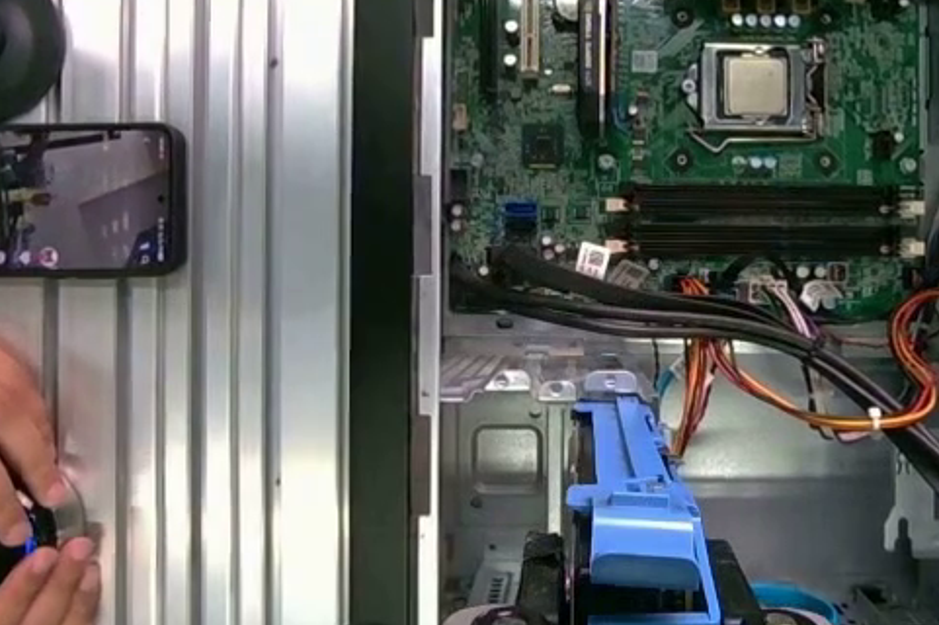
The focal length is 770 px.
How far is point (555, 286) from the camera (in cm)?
32.9
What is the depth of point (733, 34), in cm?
39.7
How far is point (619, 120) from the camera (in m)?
0.39
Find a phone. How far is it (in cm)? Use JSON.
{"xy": [61, 202], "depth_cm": 39.7}
